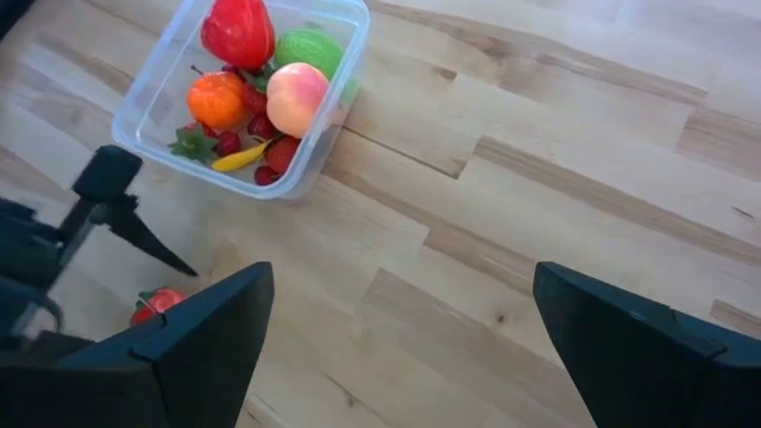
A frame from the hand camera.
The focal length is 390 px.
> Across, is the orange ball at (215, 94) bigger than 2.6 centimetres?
Yes.
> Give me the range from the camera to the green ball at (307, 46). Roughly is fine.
31 centimetres.
